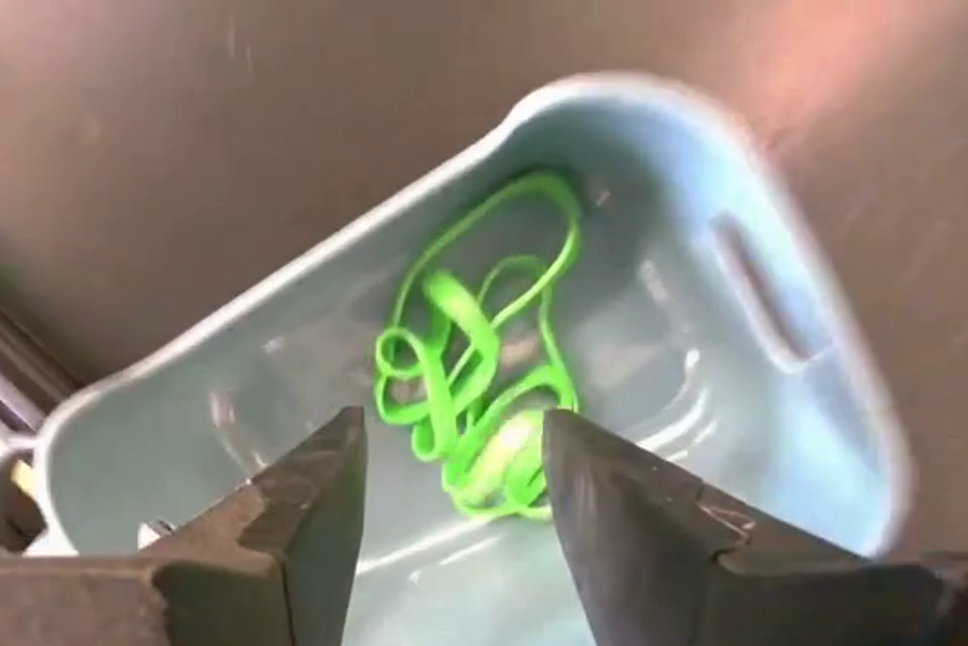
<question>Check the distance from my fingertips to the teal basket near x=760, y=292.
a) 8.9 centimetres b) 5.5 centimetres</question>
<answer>a</answer>
